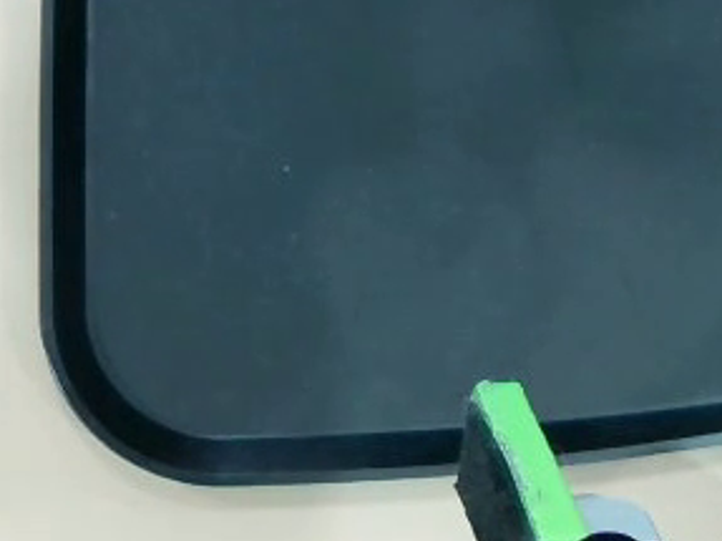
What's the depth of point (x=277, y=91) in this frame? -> Its depth is about 309 millimetres.
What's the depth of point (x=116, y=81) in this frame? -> Its depth is about 297 millimetres.
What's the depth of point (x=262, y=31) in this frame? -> Its depth is about 307 millimetres.
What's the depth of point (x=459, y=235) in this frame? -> Its depth is about 322 millimetres.
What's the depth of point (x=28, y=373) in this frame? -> Its depth is about 297 millimetres.
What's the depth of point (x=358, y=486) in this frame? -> Its depth is about 321 millimetres.
